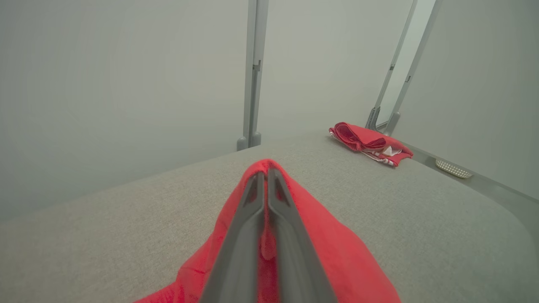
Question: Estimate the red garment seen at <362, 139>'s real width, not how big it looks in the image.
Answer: 56 millimeters

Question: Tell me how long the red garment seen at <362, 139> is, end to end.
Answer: 182 millimeters

